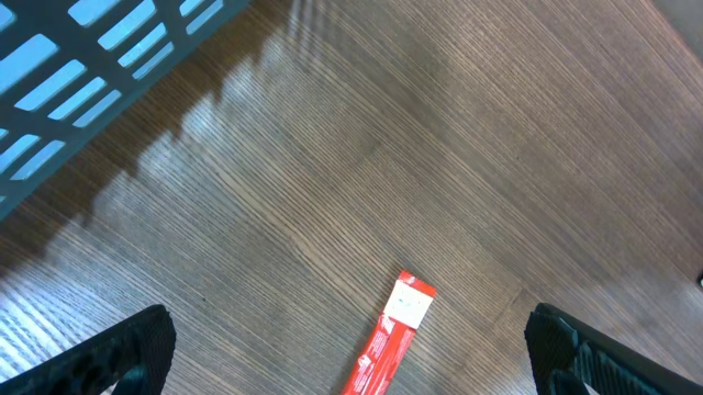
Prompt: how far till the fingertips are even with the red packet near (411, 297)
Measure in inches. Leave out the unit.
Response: 5.1

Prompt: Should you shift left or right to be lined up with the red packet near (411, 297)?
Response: right

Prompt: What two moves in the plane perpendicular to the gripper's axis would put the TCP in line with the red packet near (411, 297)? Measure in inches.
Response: right 1.7, down 4.2

